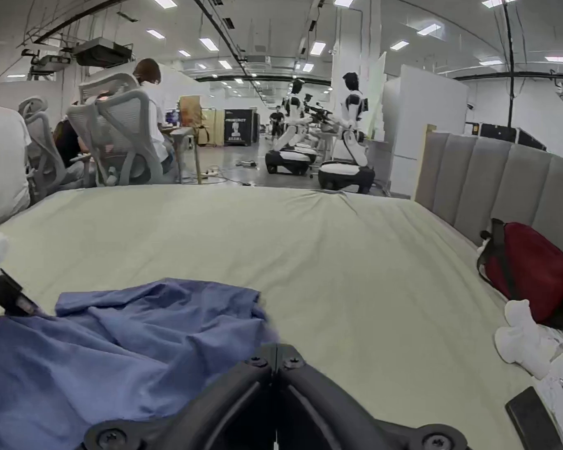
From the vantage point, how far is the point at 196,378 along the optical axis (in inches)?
8.20

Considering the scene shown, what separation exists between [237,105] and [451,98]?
20.006ft

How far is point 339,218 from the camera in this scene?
710mm

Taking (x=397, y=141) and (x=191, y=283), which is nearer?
(x=191, y=283)

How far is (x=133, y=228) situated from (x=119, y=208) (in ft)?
0.741

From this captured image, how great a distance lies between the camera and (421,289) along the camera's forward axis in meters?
0.391

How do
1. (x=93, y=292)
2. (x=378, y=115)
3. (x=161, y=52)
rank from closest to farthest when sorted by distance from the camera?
(x=93, y=292) < (x=378, y=115) < (x=161, y=52)

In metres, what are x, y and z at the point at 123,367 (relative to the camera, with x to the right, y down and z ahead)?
(-0.185, 0.162, 0.196)

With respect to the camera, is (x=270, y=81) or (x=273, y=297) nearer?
(x=273, y=297)

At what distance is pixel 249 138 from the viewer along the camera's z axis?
6.705 m

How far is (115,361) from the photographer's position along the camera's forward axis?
20.0cm

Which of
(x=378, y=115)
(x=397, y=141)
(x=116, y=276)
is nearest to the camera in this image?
(x=116, y=276)

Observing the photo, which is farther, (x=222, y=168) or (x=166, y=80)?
(x=166, y=80)

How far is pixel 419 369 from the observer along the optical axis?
0.233 metres

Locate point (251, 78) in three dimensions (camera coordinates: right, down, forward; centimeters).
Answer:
(-95.2, -468.9, 652.6)

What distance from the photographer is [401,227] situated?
2.226 ft

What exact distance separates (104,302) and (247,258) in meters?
0.282

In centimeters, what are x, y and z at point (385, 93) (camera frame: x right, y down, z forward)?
(155.6, -201.1, 299.3)

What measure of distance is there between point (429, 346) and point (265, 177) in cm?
329.6

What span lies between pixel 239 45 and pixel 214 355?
28.724 feet

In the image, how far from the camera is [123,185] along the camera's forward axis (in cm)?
105.8

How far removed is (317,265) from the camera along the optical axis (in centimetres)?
45.5

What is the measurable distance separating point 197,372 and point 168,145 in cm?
138.1
